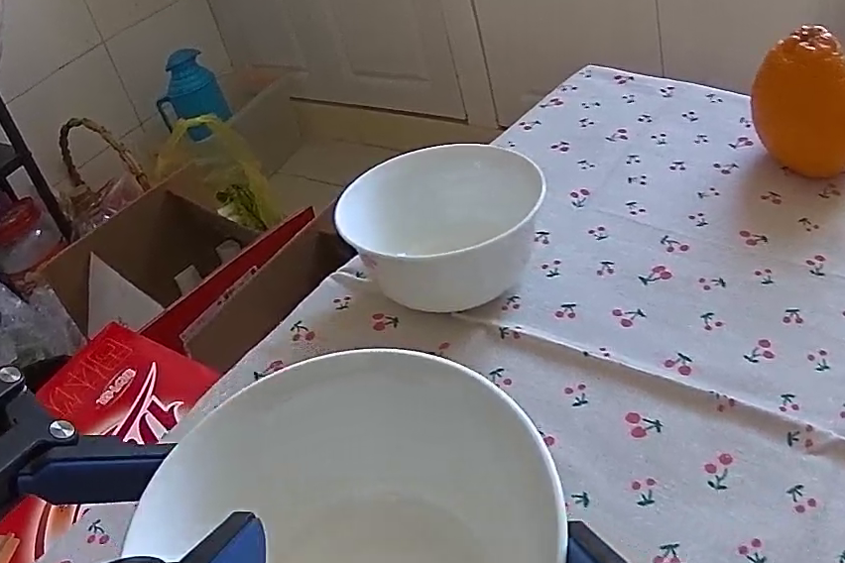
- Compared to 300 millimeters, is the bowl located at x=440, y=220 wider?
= no
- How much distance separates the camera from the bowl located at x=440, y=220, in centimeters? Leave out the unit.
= 42.7
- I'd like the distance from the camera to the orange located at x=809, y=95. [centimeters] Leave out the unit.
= 37.0
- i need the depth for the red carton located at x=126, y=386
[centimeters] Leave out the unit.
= 65.2
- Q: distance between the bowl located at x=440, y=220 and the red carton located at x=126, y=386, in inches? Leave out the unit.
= 14.7
